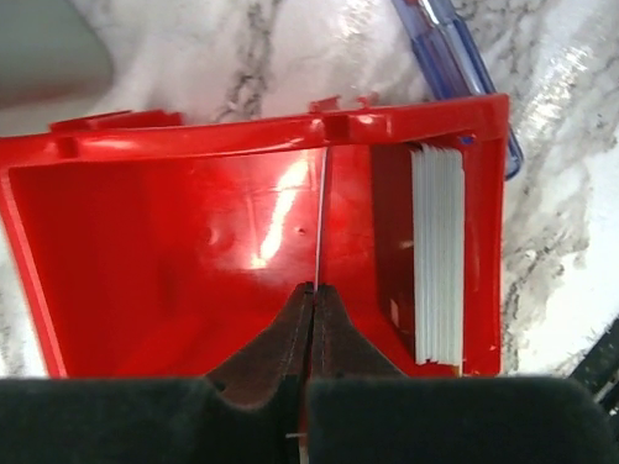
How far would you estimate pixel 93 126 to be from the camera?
17.3 cm

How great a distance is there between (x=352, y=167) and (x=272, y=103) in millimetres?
46

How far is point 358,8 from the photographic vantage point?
0.656 ft

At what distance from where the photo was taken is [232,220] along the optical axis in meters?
0.241

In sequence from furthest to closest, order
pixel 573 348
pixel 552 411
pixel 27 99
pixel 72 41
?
pixel 573 348
pixel 72 41
pixel 27 99
pixel 552 411

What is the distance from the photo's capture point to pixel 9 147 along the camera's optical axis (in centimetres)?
16.5

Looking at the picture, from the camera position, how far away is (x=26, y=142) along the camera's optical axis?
16.3 cm

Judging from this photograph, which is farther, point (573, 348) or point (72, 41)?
point (573, 348)

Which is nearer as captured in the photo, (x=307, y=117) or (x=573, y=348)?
(x=307, y=117)

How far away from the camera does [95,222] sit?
20.7 cm

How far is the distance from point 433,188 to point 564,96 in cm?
8.3

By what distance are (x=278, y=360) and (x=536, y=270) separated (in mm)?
173

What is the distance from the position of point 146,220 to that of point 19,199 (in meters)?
0.072

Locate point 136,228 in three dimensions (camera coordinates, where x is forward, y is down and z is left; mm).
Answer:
(234, -1, 82)

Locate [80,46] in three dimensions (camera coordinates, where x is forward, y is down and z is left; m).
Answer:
(0.209, -0.079, 0.096)

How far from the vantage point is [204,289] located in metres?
0.256

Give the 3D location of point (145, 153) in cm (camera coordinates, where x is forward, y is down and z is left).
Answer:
(15.3, -2.4, 5.1)

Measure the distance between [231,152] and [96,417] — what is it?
0.387 feet

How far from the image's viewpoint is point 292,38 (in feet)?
0.688

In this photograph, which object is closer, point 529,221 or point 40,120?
point 40,120

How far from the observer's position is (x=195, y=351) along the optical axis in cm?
23.4

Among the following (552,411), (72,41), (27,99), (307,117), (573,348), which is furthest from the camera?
(573,348)

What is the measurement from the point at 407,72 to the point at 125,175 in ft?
0.439
